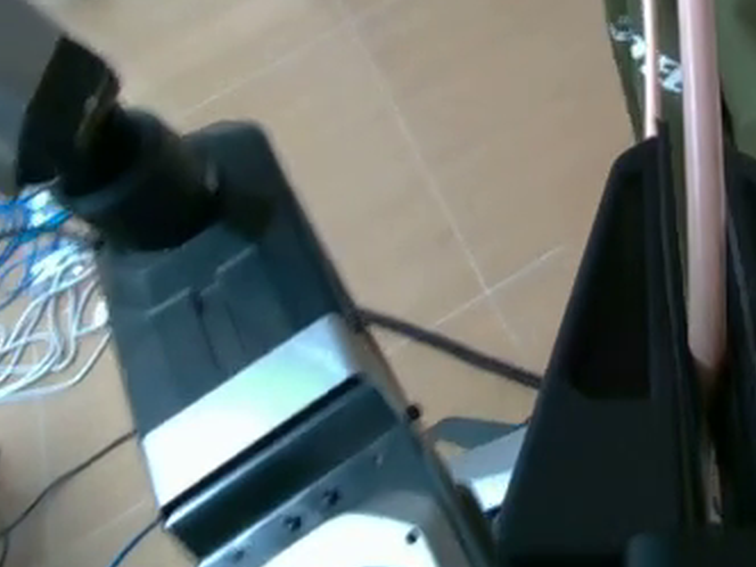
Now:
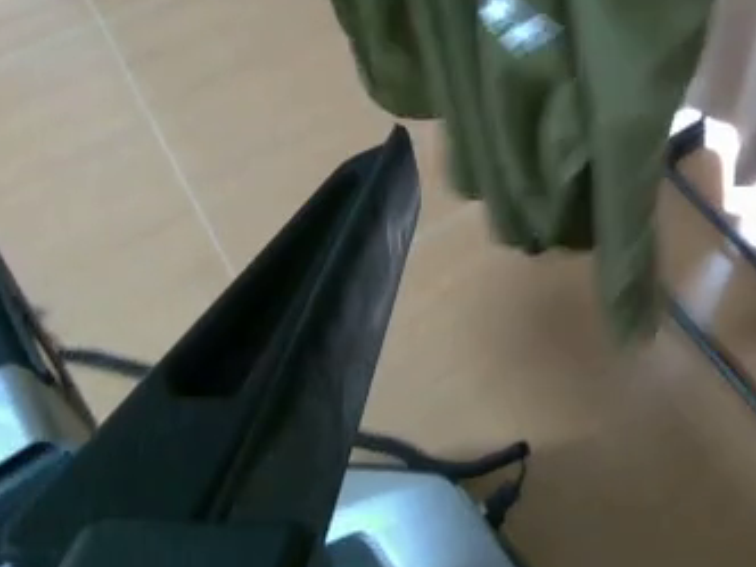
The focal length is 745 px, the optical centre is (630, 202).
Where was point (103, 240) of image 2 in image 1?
[362, 212]
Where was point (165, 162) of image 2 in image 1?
[408, 144]
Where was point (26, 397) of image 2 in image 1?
[342, 340]
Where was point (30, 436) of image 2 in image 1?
[348, 371]
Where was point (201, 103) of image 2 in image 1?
[435, 91]
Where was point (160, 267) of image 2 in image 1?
[407, 236]
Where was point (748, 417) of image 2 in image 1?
out of view
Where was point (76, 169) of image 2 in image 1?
[339, 152]
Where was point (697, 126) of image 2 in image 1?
out of view
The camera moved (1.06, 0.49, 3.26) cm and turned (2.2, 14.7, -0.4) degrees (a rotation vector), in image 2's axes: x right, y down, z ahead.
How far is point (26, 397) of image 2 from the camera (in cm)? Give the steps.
Same point in image 1: (342, 340)
Lens distortion: too large to triangulate
Depth by eye ≈ 36.7 cm
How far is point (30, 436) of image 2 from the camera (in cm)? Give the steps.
Same point in image 1: (348, 371)
Lens distortion: too large to triangulate
Depth by eye ≈ 35.6 cm
